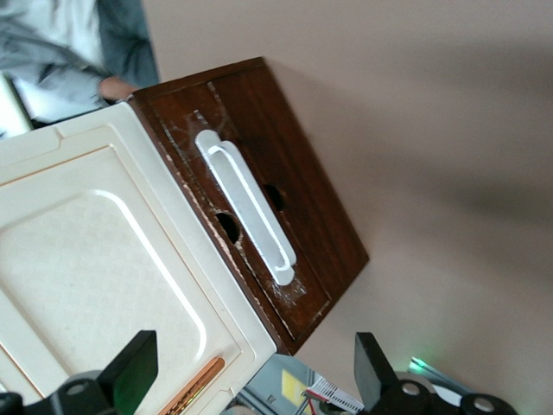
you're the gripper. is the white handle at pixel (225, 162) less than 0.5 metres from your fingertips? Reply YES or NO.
YES.
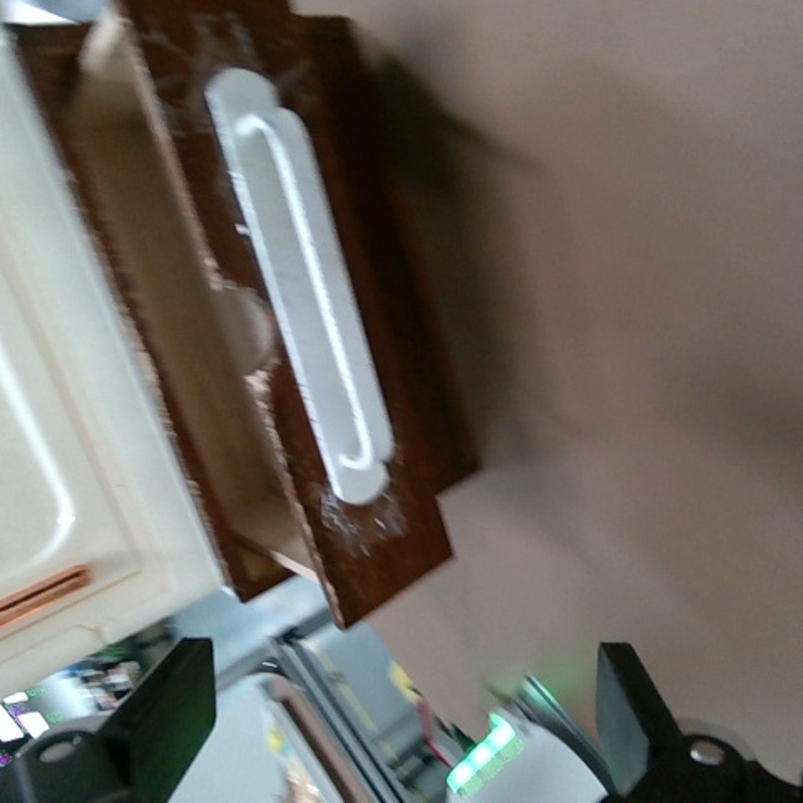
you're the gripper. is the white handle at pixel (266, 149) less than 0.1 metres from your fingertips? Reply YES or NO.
NO.
